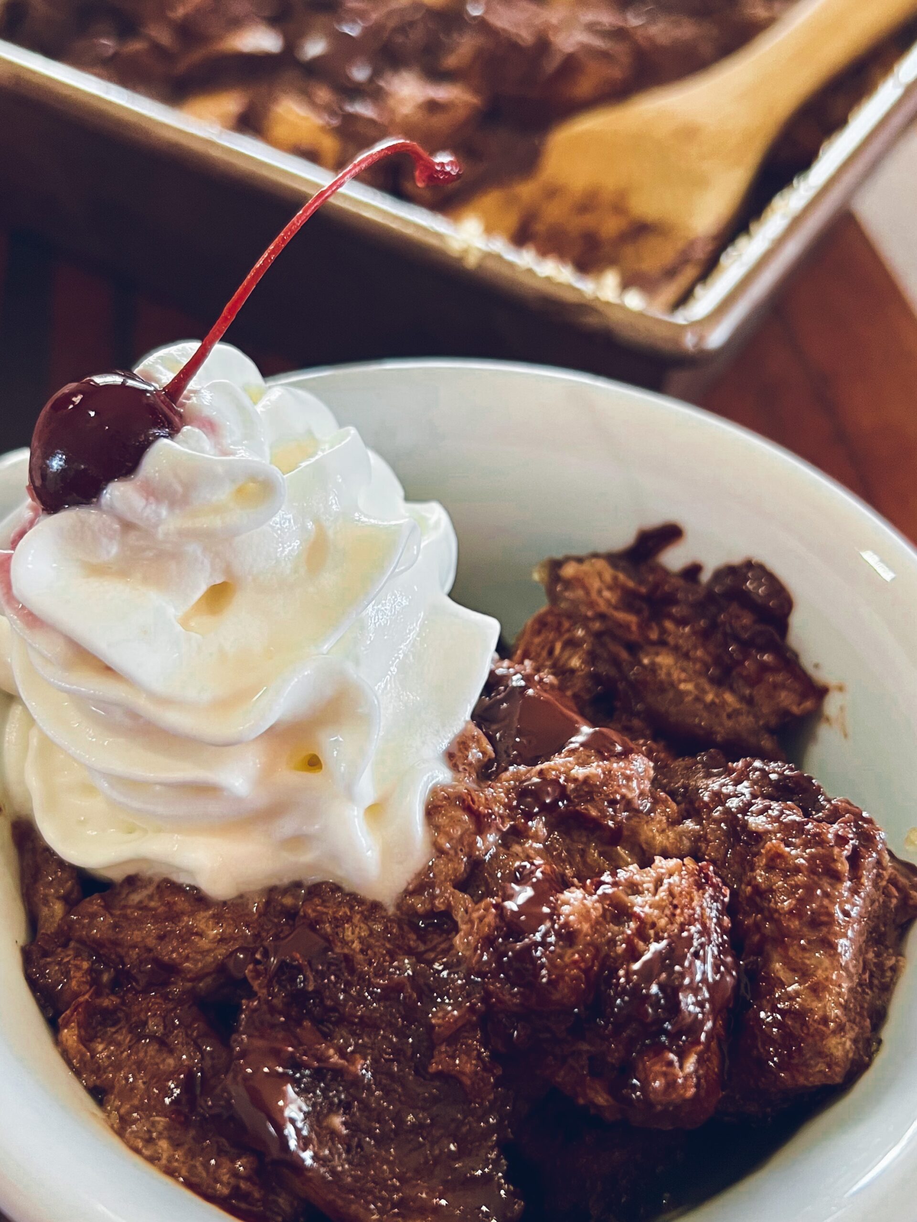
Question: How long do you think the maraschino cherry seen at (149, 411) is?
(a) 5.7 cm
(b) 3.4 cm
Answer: a

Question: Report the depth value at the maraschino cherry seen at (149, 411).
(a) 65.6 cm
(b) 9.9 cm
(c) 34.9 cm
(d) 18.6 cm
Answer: d

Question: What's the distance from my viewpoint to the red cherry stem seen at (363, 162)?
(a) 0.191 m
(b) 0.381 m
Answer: a

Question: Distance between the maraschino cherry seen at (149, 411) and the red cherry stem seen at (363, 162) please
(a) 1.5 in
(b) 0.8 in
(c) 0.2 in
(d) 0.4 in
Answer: a

